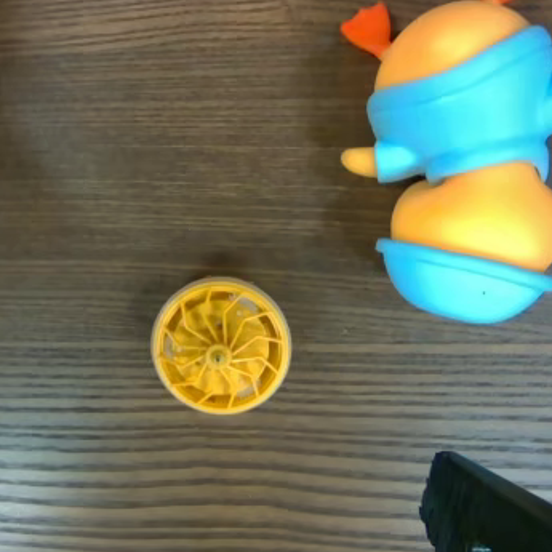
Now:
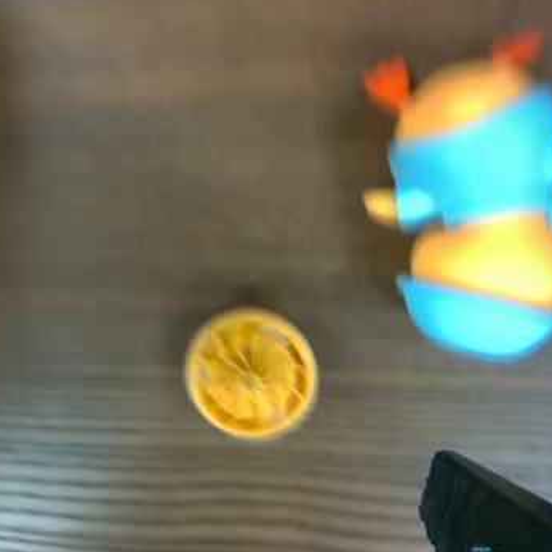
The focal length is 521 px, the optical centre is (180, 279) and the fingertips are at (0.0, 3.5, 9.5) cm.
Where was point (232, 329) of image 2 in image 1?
[200, 301]
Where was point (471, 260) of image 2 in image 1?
[455, 218]
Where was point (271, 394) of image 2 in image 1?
[243, 369]
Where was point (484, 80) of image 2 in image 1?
[471, 23]
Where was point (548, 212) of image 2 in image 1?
[538, 164]
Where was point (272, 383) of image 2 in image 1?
[245, 357]
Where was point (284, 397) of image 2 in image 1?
[257, 372]
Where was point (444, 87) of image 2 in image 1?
[428, 31]
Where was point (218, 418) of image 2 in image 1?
[187, 395]
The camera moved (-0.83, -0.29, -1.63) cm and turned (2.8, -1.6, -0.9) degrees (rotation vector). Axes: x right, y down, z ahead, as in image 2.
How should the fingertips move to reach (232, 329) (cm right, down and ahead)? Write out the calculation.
Same point in image 1: (200, 301)
Lens distortion: small
Without the rotation = (200, 301) rotated by (-2.8, 1.6, 0.9) degrees = (214, 327)
Disparity in x = 214 - 232 = -18 px
Pixels from centre = 214 - 180 = 34 px
Depth = (focal length × move right - pixels from centre × move ahead) / disparity = (521 × (-0.83) - 34 × (-1.63)) / (-18) = (-432.43 - (-55.42)) / (-18) = -377.01 / (-18) = 20.9 cm
Right of the camera = (x - centre x) × depth / focal length = (232 - 180) × 20.9 / 521 = 2.1 cm
Down from the camera = (y - centre y) × depth / focal length = (329 - 279) × 20.9 / 521 = 2.0 cm
Offset = (right, down, depth) - fingertips = (2.1, 2.0, 20.9) - (0.0, 3.5, 9.5) = (2.1, -1.5, 11.4) cm
Between the fingers? no
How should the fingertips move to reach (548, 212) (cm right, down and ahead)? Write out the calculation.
Same point in image 1: (538, 164)
Lens distortion: small
Without the rotation = (538, 164) rotated by (-2.8, 1.6, 0.9) degrees = (558, 194)
Disparity in y = 194 - 212 = -18 px
Pixels from centre = 194 - 279 = -85 px
Depth = (focal length × move down - pixels from centre × move ahead) / disparity = (521 × (-0.29) - (-85) × (-1.63)) / (-18) = (-151.09 - 138.55) / (-18) = -289.64 / (-18) = 16.1 cm
Right of the camera = (x - centre x) × depth / focal length = (548 - 180) × 16.1 / 521 = 11.4 cm
Down from the camera = (y - centre y) × depth / focal length = (212 - 279) × 16.1 / 521 = -2.1 cm
Offset = (right, down, depth) - fingertips = (11.4, -2.1, 16.1) - (0.0, 3.5, 9.5) = (11.4, -5.6, 6.6) cm
Between the fingers? no
